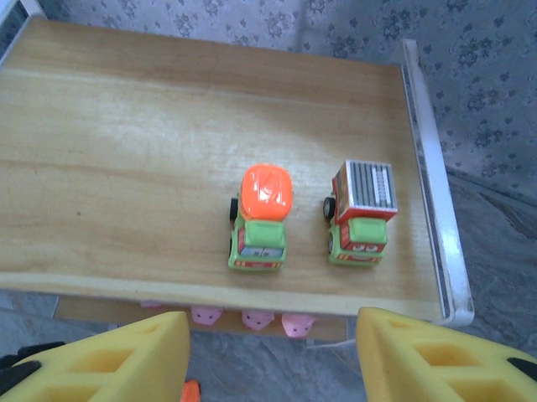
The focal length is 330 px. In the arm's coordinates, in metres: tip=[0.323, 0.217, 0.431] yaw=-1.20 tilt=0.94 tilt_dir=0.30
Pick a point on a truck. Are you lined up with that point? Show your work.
Truck: pixel (262, 204)
Spot straight below the gripper: (242, 367)
Gap right in the image: about 0.000 m
Gap up in the image: about 0.061 m
Image right, in the arm's axes = (cos(yaw), sin(yaw)) = (cos(-1.20), sin(-1.20)) = (0.362, -0.932)
Image up, in the arm's axes = (-sin(yaw), cos(yaw)) = (0.932, 0.362)
Move = gap right * image right + gap up * image up = 0.000 * (0.362, -0.932) + 0.061 * (0.932, 0.362) = (0.057, 0.022) m
Goal = tip + move = (0.323, 0.217) + (0.057, 0.022) = (0.380, 0.239) m
Length of the move = sqrt(0.057^2 + 0.022^2) = 0.061 m
Lined up (within 0.02 m)? 0.061 >= 0.02, so no
